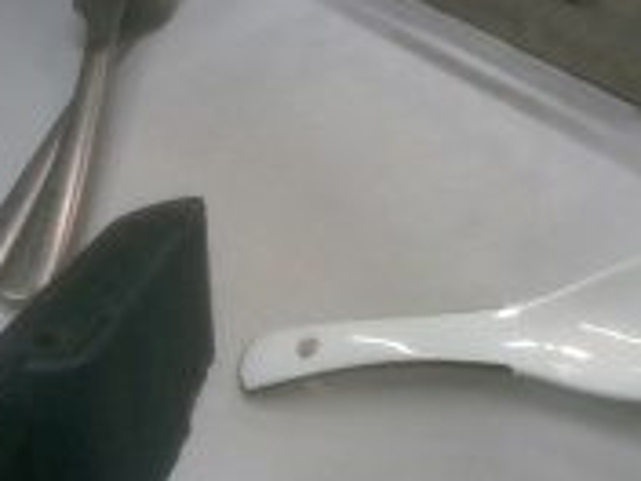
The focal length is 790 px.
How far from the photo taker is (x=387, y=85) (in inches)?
11.17

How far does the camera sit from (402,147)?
0.860ft

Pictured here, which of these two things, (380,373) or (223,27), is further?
(223,27)

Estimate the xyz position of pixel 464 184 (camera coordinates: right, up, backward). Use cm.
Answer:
(4.6, 1.8, -24.7)

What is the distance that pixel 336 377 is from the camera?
0.210 meters

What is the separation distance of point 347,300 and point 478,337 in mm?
40

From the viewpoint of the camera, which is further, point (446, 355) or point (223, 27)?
point (223, 27)

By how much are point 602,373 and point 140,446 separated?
14.8 centimetres

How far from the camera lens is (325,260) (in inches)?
9.28

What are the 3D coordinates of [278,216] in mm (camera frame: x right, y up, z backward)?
(-12, 8, -250)

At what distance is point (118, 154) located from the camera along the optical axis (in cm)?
28.1

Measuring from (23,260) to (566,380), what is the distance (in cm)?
16.4

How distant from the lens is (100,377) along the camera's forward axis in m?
0.069

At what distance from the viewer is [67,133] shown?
0.936ft

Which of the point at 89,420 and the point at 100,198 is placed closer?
the point at 89,420

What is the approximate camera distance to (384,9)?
31.6 cm

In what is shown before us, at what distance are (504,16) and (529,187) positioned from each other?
7.4 cm

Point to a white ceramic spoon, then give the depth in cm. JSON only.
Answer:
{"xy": [573, 326], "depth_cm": 20.6}
